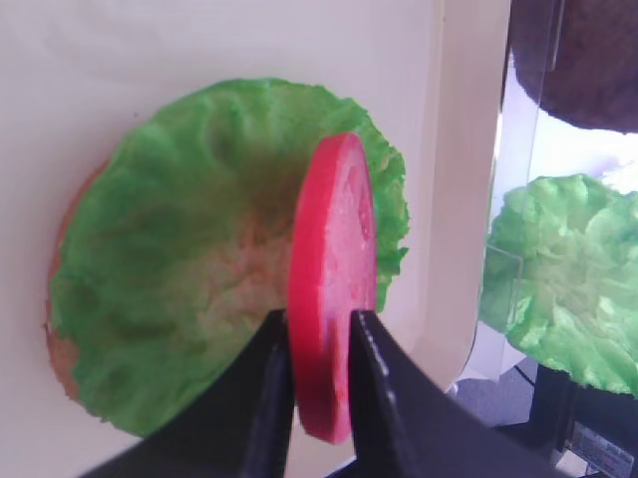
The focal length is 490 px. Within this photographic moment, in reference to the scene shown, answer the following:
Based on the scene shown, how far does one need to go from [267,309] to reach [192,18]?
0.09m

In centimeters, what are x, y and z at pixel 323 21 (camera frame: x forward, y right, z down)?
(15.9, 0.1, -6.3)

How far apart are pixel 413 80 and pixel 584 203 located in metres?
0.11

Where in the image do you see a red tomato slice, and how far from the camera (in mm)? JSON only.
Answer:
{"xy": [333, 279], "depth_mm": 102}

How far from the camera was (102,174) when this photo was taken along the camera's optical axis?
0.12m

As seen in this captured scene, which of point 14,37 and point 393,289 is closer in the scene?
point 14,37

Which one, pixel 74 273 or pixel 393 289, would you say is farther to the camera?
pixel 393 289

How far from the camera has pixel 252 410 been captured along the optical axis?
7.4 cm

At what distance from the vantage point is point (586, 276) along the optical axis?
245 mm

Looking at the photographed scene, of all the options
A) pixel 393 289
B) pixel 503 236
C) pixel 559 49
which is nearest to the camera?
pixel 559 49

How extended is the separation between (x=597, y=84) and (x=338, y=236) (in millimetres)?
139

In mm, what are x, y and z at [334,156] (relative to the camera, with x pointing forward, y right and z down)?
(112, 3, -14)

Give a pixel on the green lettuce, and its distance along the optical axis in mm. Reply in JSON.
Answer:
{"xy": [180, 279], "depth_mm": 137}

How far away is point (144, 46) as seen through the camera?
0.429 ft

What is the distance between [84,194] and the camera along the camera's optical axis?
118 millimetres

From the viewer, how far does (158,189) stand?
0.12 metres

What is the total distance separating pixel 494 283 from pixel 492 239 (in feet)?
0.07

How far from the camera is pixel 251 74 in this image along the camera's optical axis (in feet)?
0.50

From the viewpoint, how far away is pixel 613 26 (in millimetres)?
176
